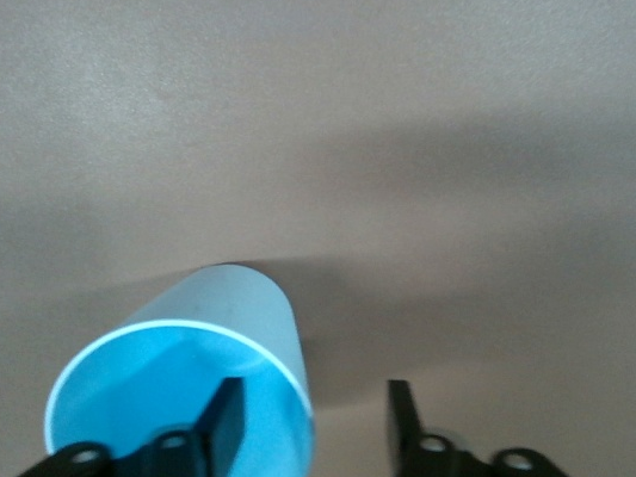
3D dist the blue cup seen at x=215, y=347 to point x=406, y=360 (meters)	0.091
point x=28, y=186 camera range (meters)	0.200
